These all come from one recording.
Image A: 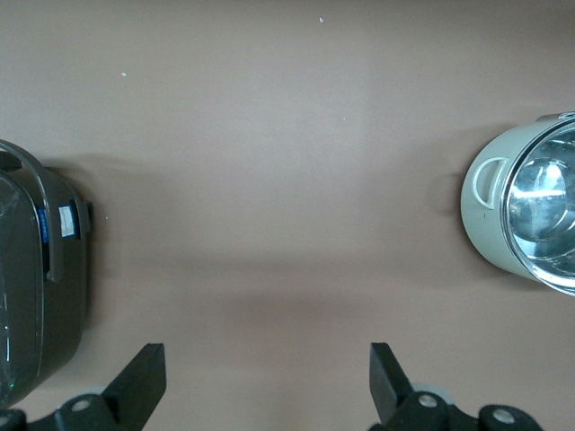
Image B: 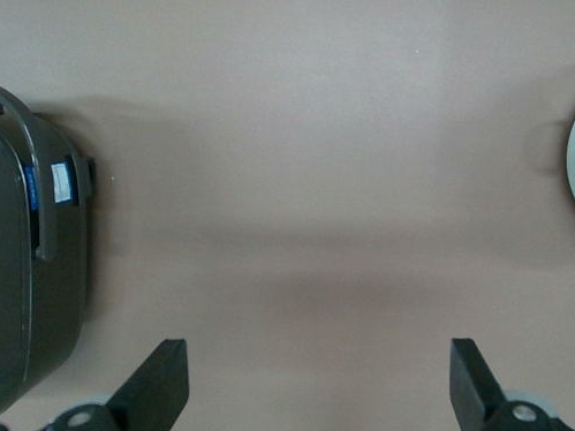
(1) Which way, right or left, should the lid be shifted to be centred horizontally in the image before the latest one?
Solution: right
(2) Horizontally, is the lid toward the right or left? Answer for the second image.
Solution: left
